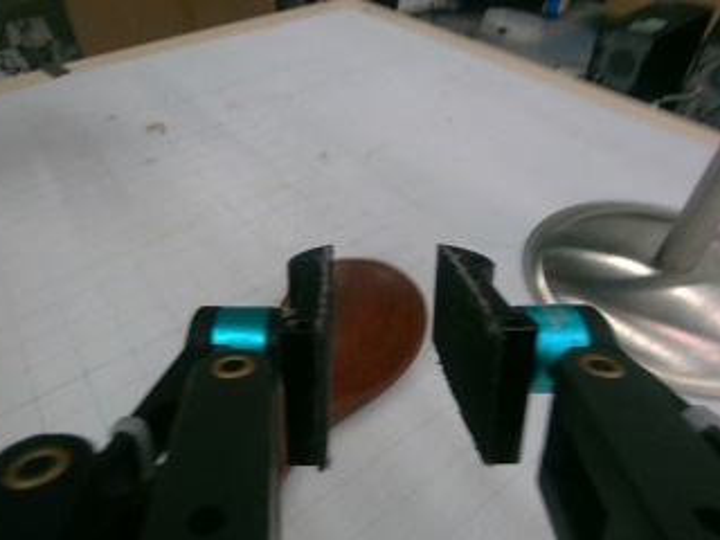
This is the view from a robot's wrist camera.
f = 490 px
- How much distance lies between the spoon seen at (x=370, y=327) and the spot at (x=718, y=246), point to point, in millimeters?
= 218
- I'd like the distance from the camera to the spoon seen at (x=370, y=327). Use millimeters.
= 239
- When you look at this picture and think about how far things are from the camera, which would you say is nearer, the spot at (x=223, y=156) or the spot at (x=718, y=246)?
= spot at (x=718, y=246)
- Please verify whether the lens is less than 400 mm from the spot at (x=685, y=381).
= yes
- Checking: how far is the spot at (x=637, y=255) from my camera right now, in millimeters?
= 289
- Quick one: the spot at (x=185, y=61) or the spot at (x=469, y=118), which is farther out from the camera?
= spot at (x=185, y=61)
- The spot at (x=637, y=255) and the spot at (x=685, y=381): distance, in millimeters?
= 84
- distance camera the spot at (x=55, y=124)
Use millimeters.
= 425
